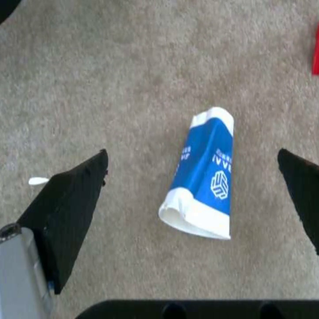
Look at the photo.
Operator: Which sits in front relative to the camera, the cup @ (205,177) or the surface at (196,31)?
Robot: The cup @ (205,177)
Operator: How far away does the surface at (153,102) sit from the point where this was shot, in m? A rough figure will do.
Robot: 0.34 metres
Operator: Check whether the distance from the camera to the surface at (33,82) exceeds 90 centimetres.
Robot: No
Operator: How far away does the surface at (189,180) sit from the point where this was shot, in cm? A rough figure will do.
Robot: 25 centimetres
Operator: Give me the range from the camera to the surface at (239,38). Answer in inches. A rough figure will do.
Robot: 14 inches
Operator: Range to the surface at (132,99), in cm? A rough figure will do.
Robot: 34 centimetres
